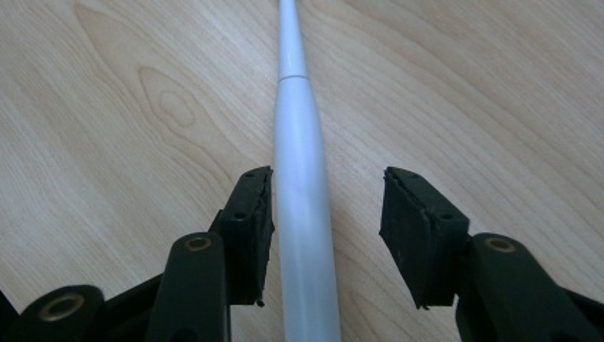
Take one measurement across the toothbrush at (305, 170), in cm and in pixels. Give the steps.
Real size: about 2.3 cm
Edges: (275, 173), (325, 169)
Size in pixels = sqrt((325 - 275)^2 + (173 - 169)^2) = 50 px
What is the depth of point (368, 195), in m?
0.157
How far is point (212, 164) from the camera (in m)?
0.163
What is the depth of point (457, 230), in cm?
6.9
